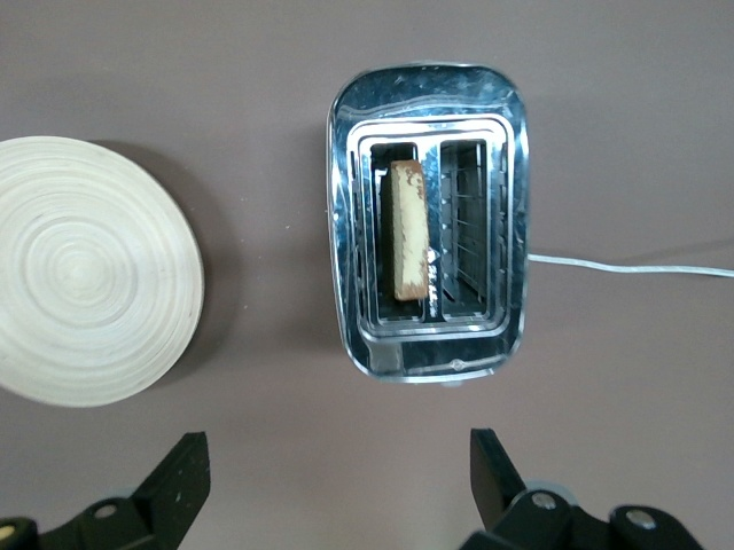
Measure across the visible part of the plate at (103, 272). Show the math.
True size ≈ 29.0 cm
Edge pixels: (102, 147), (102, 403)
Size in the image = 403 − 147 = 256 px
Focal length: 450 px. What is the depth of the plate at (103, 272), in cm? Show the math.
Distance from the camera = focal length × true size / size in the image = 450 × 29.0 / 256 = 51.0 cm
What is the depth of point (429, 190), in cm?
33.5
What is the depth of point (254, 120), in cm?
49.3
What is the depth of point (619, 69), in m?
0.490
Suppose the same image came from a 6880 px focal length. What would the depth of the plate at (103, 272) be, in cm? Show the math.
Distance from the camera = focal length × true size / size in the image = 6880 × 29.0 / 256 = 779.4 cm
